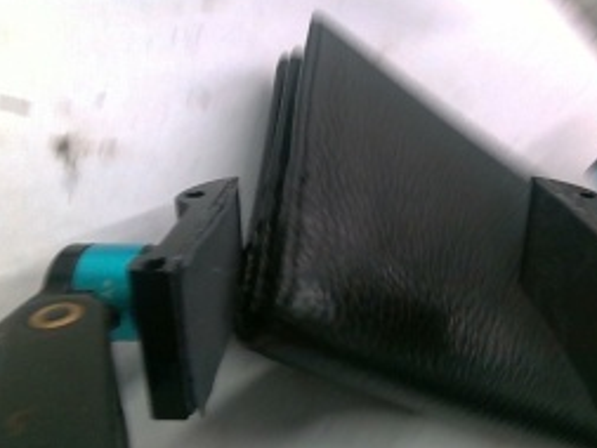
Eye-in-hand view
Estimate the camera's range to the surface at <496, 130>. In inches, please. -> About 9.3 inches.
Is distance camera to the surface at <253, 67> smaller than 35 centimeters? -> Yes.
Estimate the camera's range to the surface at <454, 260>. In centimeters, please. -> About 12.7 centimeters.
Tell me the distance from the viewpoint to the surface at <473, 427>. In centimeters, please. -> About 13.4 centimeters.
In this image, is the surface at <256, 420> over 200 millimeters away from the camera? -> No.
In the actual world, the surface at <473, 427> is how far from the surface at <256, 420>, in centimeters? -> About 6.4 centimeters.
